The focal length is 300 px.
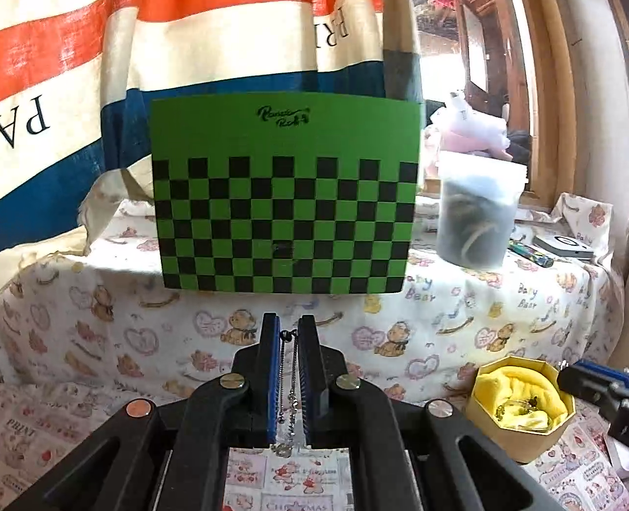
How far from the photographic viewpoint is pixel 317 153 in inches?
6.77

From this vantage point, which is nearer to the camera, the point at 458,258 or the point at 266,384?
the point at 266,384

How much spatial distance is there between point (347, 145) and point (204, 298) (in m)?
0.155

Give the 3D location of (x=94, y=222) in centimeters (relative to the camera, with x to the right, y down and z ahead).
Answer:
(-17.5, -2.6, 19.4)

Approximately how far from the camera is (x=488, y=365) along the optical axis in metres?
0.273

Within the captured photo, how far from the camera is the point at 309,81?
26.5 cm

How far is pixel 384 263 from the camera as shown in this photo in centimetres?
20.3

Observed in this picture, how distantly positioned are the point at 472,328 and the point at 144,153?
33.4cm

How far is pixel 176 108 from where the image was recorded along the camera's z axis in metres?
0.153

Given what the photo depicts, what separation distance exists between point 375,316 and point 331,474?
13.8 cm

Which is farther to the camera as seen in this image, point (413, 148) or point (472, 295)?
point (472, 295)

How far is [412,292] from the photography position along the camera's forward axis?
0.779 feet

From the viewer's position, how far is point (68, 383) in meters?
0.237

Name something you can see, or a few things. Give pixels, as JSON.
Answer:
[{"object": "thin silver chain", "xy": [290, 388]}]

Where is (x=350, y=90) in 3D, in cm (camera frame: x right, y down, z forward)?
(3.9, -16.4, 27.0)

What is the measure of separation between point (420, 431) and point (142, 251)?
27.5cm

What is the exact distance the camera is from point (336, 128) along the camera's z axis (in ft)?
0.549

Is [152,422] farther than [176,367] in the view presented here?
No
